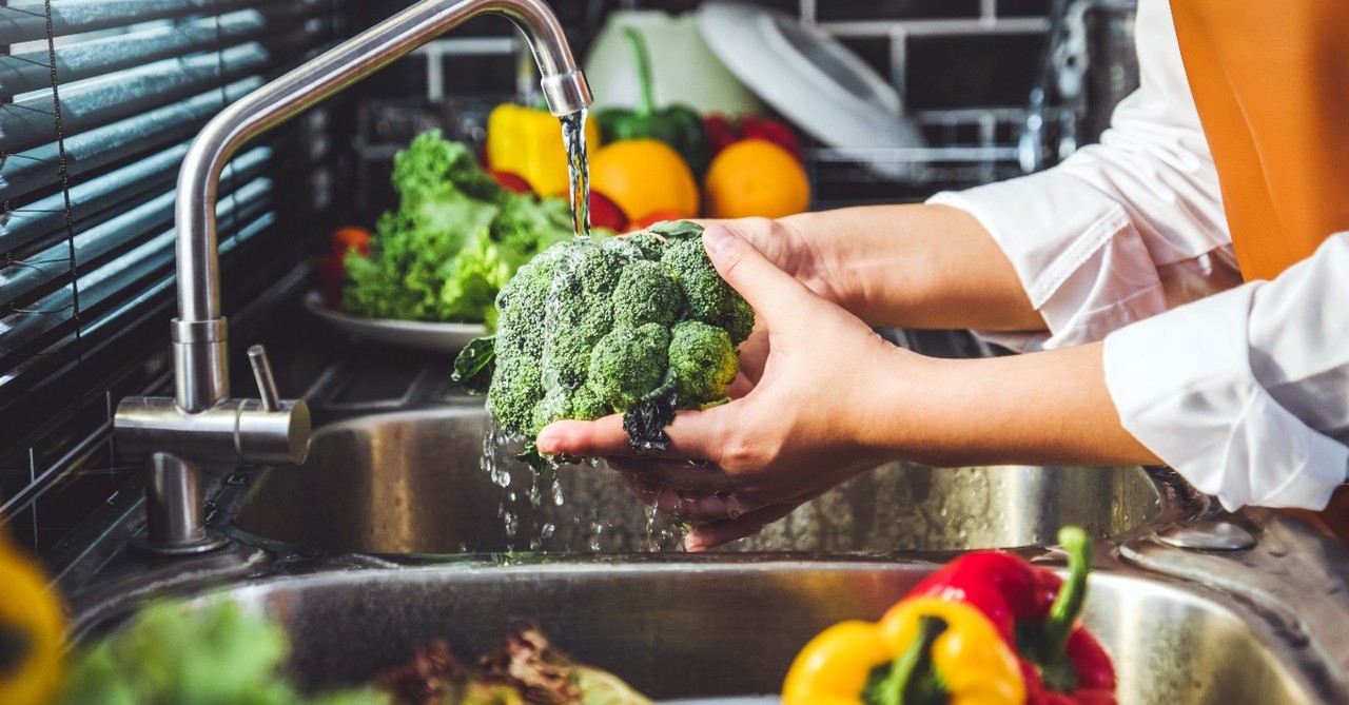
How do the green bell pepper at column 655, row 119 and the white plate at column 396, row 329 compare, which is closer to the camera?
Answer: Pretty sure it's the white plate.
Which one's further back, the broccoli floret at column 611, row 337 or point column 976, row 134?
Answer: Point column 976, row 134 is farther.
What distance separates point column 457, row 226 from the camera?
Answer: About 1.18 metres.
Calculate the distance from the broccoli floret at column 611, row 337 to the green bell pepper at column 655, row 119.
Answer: Roughly 0.56 metres.
